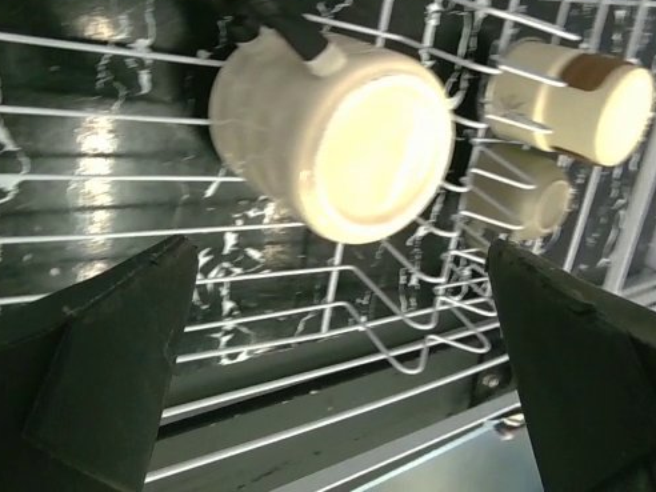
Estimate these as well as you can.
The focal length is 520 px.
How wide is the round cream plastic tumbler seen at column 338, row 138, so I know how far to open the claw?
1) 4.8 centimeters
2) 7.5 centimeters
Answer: 2
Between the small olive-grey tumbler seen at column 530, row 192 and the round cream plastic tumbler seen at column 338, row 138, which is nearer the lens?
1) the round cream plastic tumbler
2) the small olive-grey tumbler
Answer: 1
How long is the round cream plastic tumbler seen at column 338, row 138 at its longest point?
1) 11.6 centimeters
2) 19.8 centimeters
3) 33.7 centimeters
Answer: 1
